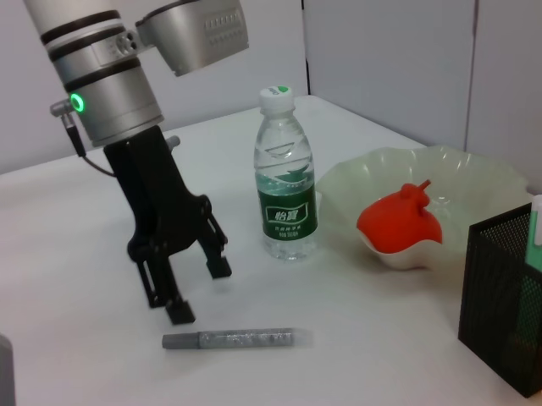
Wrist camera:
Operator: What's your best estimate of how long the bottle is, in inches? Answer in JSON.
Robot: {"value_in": 7.1}
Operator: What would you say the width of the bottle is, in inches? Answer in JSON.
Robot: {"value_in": 2.3}
